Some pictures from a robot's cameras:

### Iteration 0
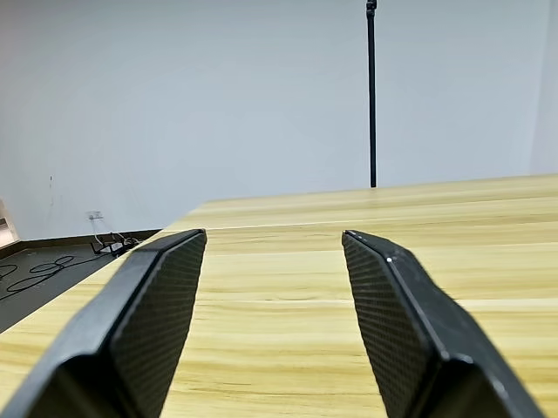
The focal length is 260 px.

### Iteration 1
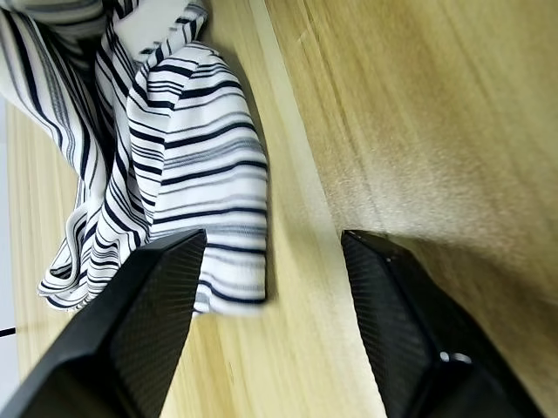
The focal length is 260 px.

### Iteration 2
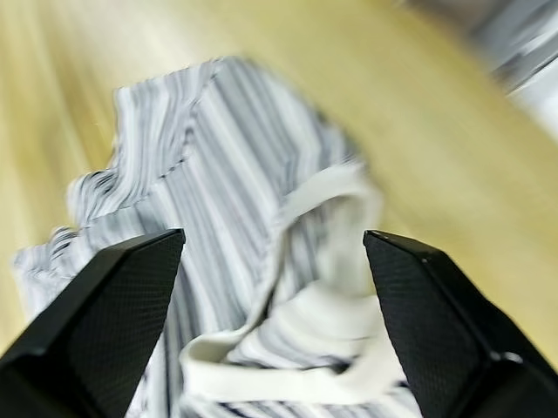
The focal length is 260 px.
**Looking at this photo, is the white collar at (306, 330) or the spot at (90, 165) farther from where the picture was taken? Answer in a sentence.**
The spot at (90, 165) lies farther out.

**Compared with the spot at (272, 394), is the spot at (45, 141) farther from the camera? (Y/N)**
Y

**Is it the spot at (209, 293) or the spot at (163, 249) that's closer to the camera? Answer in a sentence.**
The spot at (163, 249) is the nearer one.

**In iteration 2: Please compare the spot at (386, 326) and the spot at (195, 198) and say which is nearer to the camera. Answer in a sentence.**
That would be the spot at (386, 326).

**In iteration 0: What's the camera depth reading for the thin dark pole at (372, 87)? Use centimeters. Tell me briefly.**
81.4 cm.

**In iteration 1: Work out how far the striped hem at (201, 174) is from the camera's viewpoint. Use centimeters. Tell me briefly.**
14.0 cm from the camera.

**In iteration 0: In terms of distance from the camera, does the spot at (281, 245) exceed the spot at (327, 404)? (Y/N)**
Y

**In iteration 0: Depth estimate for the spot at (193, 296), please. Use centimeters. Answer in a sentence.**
The depth is 9.2 cm.

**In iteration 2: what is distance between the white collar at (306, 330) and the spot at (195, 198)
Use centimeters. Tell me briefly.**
Just about 10.7 cm.

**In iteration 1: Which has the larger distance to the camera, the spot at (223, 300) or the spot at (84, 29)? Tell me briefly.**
Looks like the spot at (84, 29).

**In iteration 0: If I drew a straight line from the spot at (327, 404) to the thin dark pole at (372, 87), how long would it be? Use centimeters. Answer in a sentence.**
My estimate is 86.8 cm.

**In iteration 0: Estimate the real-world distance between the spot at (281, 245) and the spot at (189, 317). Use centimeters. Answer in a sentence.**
They're about 38.0 cm apart.

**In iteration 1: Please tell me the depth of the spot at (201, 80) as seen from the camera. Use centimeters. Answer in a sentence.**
That's 14.0 cm.

